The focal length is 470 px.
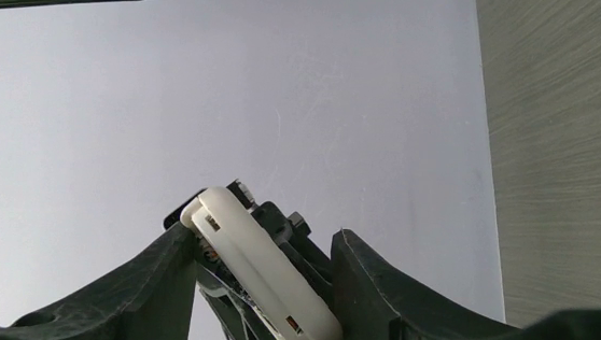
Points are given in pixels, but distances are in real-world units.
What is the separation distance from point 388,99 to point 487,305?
13.95 inches

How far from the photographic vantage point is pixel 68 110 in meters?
0.710

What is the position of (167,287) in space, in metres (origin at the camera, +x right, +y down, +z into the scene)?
(-0.030, 0.026, 0.101)

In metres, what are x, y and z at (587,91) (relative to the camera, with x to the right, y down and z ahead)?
(0.282, -0.076, 0.474)

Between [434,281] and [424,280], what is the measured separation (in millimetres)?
15

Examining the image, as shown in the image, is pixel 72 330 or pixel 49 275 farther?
pixel 49 275

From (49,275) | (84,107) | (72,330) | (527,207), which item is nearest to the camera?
(72,330)

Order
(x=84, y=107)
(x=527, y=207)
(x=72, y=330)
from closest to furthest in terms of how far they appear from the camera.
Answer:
1. (x=72, y=330)
2. (x=527, y=207)
3. (x=84, y=107)

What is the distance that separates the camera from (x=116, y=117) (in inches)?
28.15

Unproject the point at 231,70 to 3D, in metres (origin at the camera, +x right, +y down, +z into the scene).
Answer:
(-0.112, -0.158, 0.743)

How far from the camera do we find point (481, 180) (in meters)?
0.749

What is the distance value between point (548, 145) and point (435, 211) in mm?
230

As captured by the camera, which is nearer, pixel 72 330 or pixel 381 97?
pixel 72 330

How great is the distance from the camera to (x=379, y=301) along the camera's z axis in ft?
0.287

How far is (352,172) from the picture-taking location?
0.736 metres

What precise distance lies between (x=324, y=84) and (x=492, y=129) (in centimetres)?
25.9

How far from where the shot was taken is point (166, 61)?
736 millimetres

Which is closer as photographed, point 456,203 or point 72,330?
point 72,330

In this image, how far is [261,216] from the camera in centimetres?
28.3

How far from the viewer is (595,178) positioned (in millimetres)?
464

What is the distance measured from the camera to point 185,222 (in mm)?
125

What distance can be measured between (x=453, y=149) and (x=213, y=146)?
380 mm

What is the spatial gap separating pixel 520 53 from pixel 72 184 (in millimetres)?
649
